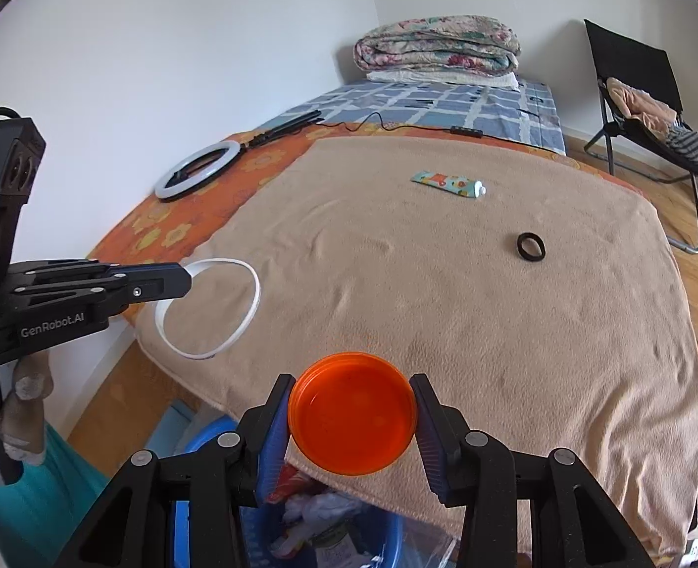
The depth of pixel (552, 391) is 18.5 cm.
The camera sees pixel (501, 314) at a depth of 24.1 cm.
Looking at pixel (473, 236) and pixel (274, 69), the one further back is pixel (274, 69).
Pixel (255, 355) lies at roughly 26.2 cm from the camera.
